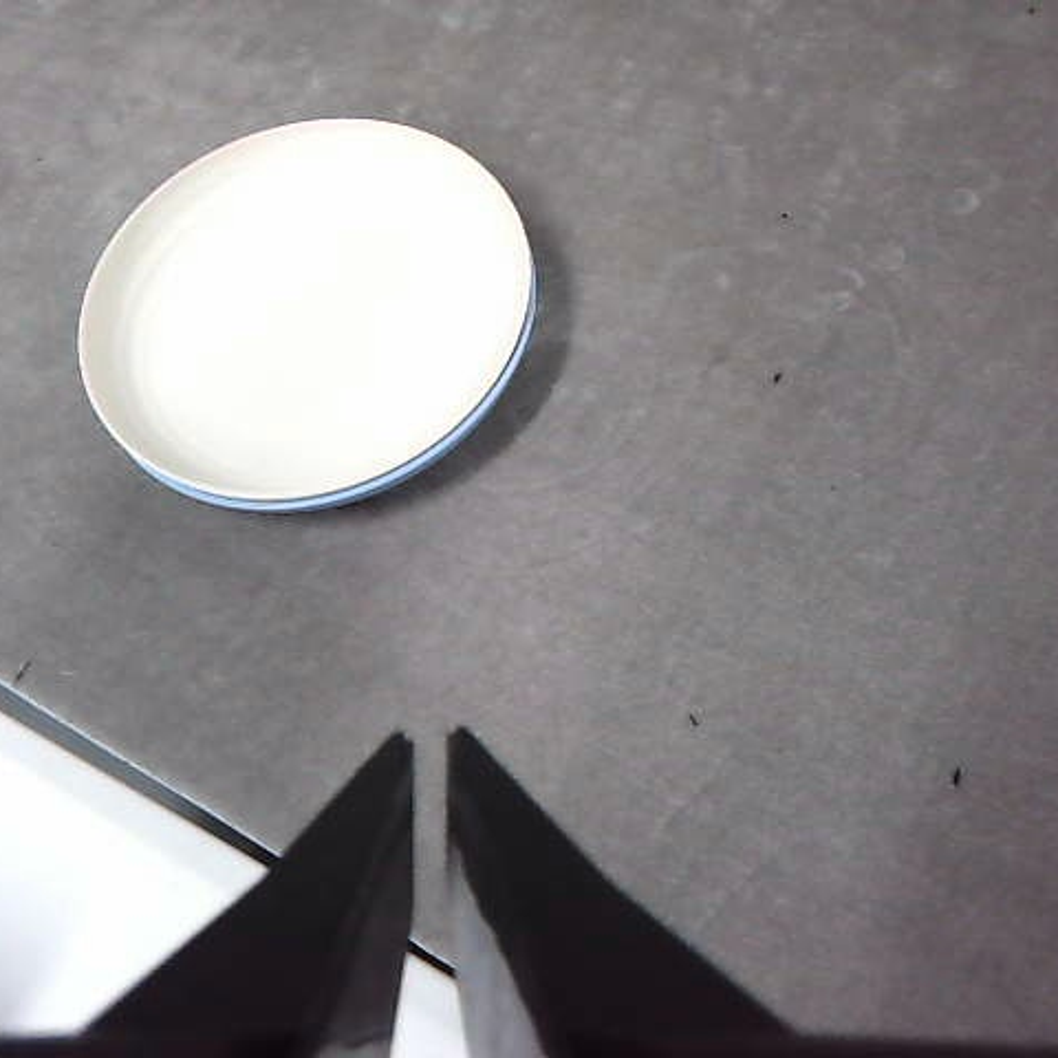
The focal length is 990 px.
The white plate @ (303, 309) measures 20.2 cm across.
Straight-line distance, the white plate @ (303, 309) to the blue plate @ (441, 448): 11.5 cm.
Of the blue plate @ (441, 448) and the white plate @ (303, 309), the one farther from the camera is the white plate.
